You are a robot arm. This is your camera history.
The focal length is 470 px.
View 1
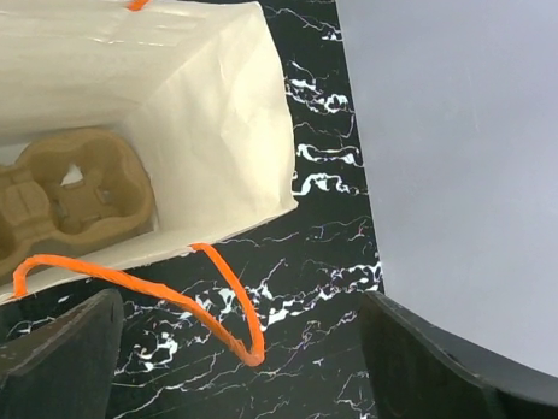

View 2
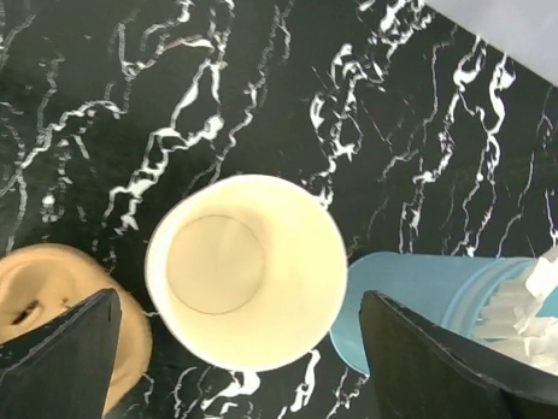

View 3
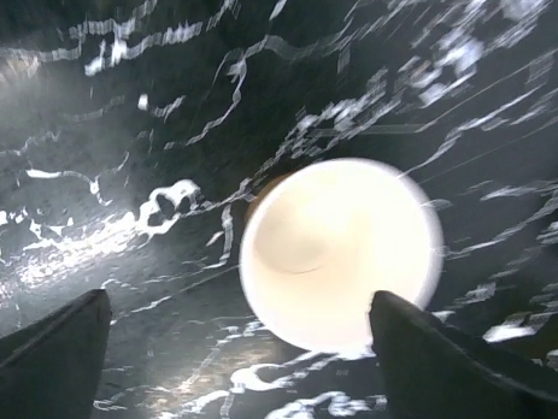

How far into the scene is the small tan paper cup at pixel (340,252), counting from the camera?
Approximately 304 millimeters.

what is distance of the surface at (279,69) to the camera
Approximately 284 millimeters.

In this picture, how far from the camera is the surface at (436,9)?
Approximately 296 millimeters.

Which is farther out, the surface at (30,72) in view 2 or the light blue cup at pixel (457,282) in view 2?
The surface at (30,72) in view 2.

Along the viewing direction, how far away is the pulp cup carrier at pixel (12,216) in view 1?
Approximately 360 millimeters.

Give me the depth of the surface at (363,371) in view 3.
Approximately 324 millimeters.

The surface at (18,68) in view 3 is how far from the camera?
Approximately 257 millimeters.

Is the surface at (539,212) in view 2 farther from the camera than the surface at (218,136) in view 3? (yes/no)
Yes.

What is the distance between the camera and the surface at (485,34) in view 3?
Approximately 304 millimeters.

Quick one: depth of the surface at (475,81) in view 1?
Approximately 519 millimeters.

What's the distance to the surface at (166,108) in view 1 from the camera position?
Approximately 352 millimeters.

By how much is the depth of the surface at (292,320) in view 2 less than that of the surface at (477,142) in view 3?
92 millimeters.

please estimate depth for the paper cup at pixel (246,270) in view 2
Approximately 293 millimeters.

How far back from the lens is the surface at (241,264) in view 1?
Approximately 532 millimeters.

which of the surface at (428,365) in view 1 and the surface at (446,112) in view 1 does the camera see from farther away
The surface at (446,112) in view 1.

